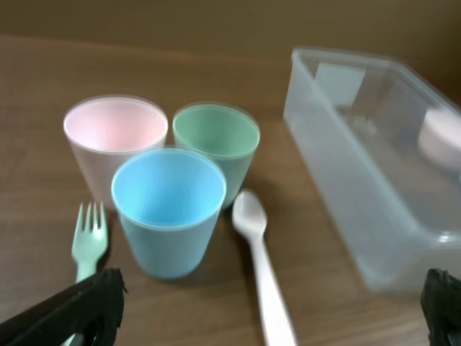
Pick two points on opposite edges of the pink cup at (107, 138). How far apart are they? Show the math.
True size ≈ 7.8 cm
Opposite edges: (81, 170), (140, 99)
Apparent size = √((140 - 81)² + (170 - 99)²) = 92 px
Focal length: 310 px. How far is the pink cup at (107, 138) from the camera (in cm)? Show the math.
Depth = focal length · true size / apparent size = 310 · 7.8 / 92 = 26.3 cm
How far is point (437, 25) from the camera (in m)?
0.72
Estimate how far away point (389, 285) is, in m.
0.28
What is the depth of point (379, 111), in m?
0.51
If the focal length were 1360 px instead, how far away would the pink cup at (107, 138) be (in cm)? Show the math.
Depth = focal length · true size / apparent size = 1360 · 7.8 / 92 = 115.3 cm
